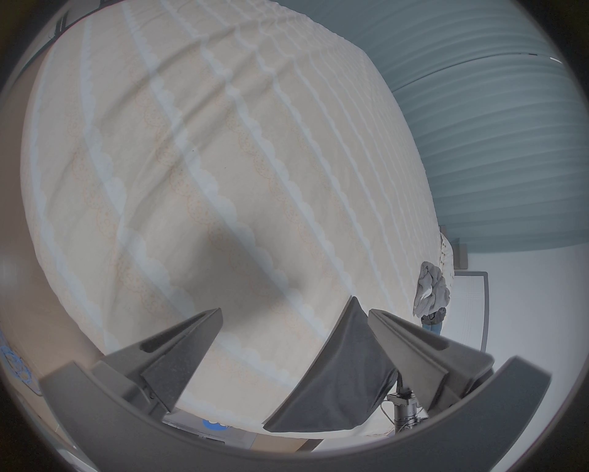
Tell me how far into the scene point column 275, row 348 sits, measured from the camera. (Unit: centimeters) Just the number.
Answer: 14.7
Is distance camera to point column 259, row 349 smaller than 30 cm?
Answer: yes
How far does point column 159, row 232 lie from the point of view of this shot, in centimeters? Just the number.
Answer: 9.8
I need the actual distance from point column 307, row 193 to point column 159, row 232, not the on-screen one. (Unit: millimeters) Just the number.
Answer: 157
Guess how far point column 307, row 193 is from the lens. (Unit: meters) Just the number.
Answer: 0.189
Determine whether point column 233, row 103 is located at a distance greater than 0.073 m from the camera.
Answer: yes
